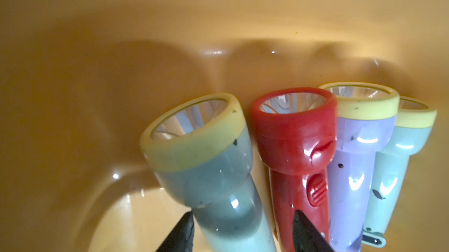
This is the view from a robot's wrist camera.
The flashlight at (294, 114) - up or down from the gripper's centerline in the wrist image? Up
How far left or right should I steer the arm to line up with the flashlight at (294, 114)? Right by 2.3 centimetres
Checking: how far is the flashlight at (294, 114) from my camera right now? 8.2 centimetres
